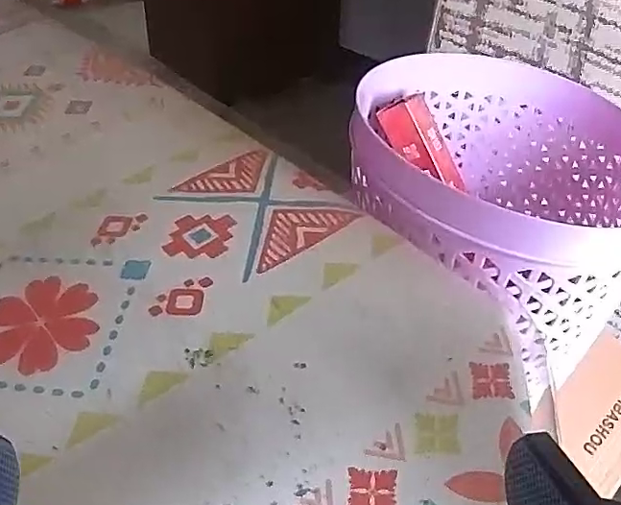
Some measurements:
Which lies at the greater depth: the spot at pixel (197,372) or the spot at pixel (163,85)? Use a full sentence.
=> Of the spot at pixel (197,372) and the spot at pixel (163,85), the one sitting further away is the spot at pixel (163,85).
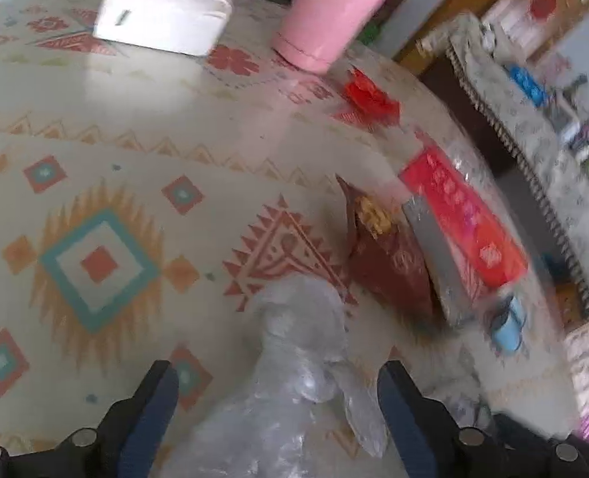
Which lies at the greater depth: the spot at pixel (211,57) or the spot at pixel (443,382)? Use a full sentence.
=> Of the spot at pixel (211,57) and the spot at pixel (443,382), the one sitting further away is the spot at pixel (211,57).
